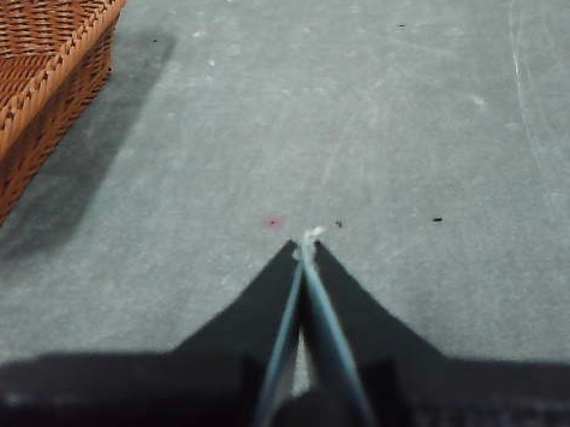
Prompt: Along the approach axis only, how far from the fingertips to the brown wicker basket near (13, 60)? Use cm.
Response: 34.2 cm.

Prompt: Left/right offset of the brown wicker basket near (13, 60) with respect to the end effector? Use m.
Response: Left 0.250 m.

